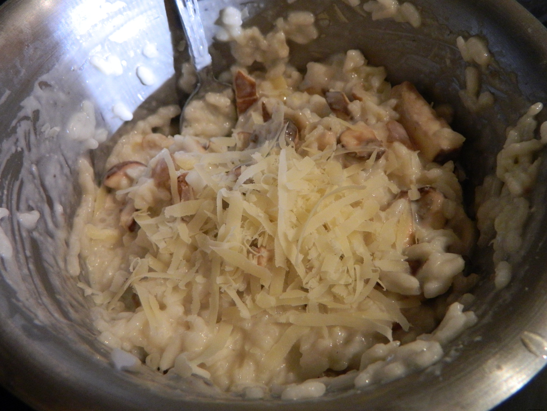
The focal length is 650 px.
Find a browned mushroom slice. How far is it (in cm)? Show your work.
Location: (425, 125)
Endpoints: (395, 86), (449, 157)
Apparent size = √((449 − 395)² + (157 − 86)²) = 89 px
Actual size ≈ 3.5 cm
Distance = focal length × actual size / apparent size = 650 × 3.5 / 89 = 25.6 cm
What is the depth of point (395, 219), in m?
0.235
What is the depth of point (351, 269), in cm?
22.5
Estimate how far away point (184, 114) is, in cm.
28.5
